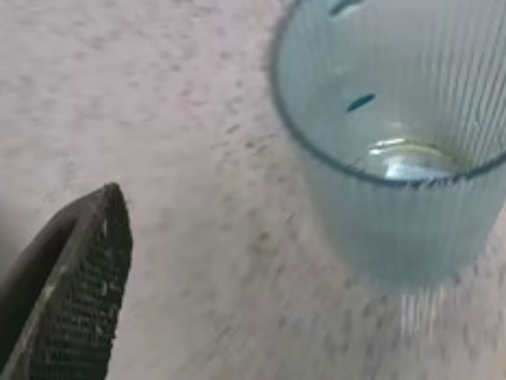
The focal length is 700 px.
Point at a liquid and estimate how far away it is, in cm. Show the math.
Pixel: (402, 159)
Edges: (361, 159), (454, 159)
Span in the image = 454 − 361 = 93 px
Actual span ≈ 4.1 cm
Depth = focal length × actual span ÷ span in the image = 700 × 4.1 ÷ 93 = 30.9 cm
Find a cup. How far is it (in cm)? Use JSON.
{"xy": [418, 48], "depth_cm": 25.9}
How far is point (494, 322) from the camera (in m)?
0.28
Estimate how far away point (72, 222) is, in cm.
10.5
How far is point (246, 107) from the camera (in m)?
0.33
